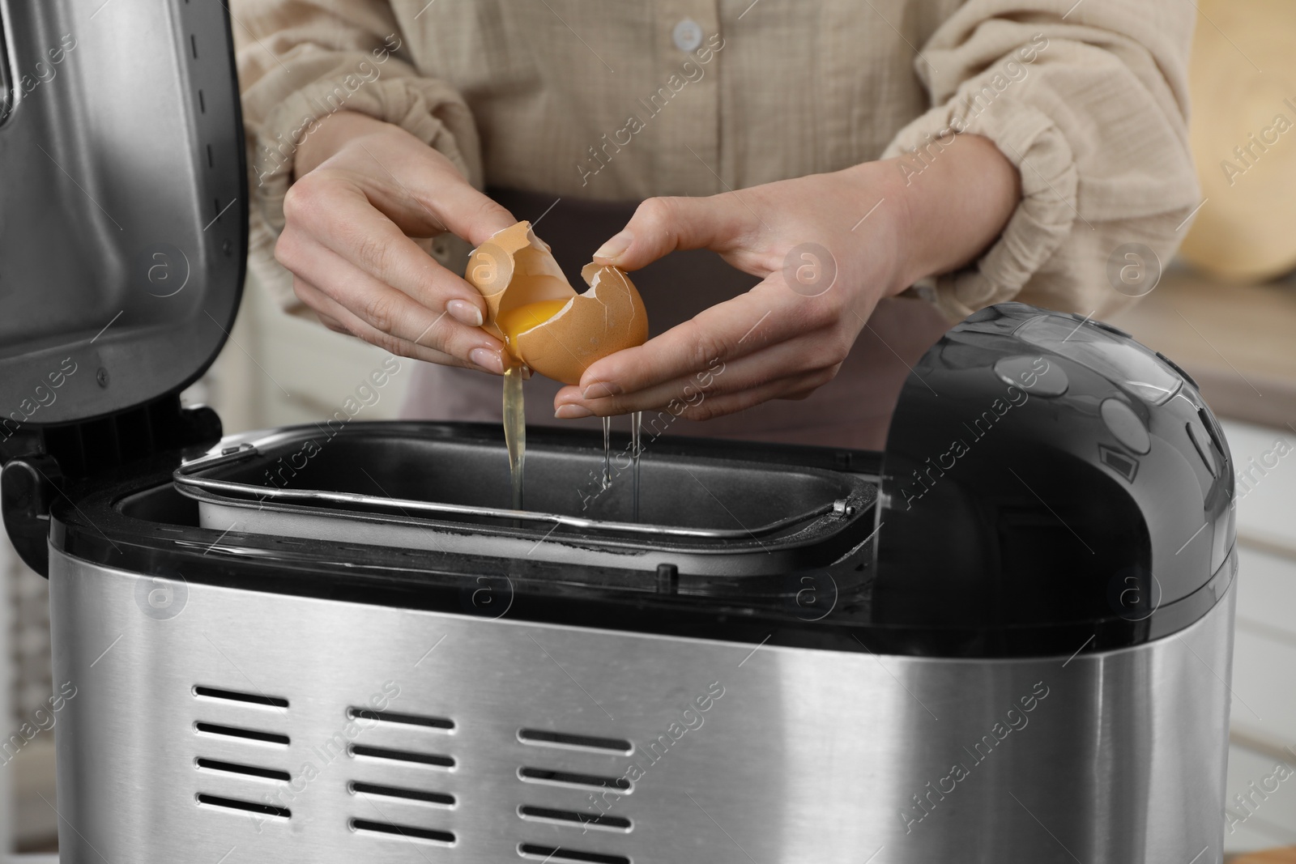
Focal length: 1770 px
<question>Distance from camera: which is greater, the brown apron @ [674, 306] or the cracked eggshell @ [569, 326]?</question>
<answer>the brown apron</answer>
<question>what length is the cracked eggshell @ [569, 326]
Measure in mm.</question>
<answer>approximately 56 millimeters</answer>
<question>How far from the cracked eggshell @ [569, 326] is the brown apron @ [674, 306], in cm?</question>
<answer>approximately 20.3 centimeters</answer>
